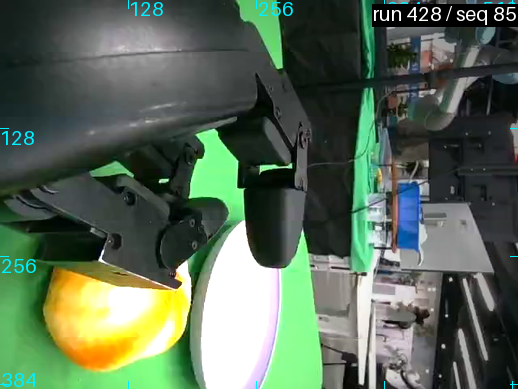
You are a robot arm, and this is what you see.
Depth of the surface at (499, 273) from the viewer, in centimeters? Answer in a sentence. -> The distance from the camera to the surface at (499, 273) comes out to 449.7 cm.
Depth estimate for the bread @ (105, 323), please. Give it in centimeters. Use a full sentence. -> The range from the camera to the bread @ (105, 323) is 15.4 cm.
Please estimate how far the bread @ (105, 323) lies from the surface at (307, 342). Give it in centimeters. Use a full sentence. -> The straight-line distance between the bread @ (105, 323) and the surface at (307, 342) is 60.0 cm.
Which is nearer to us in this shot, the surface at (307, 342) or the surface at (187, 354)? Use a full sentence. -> Between the surface at (187, 354) and the surface at (307, 342), the nearer to the camera turns out to be the surface at (187, 354).
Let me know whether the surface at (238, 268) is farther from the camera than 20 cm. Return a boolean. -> True
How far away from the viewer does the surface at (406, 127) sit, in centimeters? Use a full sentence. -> In camera coordinates, the surface at (406, 127) has a depth of 236.7 cm.
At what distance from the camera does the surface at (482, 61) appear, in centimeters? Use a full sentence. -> The camera is separated from the surface at (482, 61) by 151.3 cm.
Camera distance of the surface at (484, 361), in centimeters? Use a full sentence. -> Looking through the camera, the surface at (484, 361) is about 434.7 cm away.
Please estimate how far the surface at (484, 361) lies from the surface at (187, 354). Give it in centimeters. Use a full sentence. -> The distance separating the surface at (484, 361) and the surface at (187, 354) is roughly 556.4 cm.
